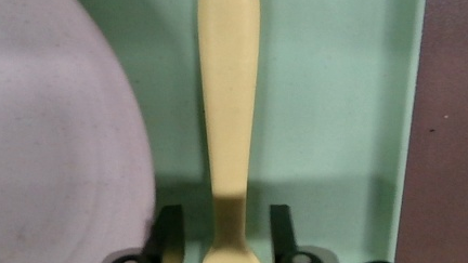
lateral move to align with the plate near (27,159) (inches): 3 left
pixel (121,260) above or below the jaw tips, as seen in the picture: below
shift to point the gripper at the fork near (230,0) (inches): 0 right, then 3 up
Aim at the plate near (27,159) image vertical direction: up
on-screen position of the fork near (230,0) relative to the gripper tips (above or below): above
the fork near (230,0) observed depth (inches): 5
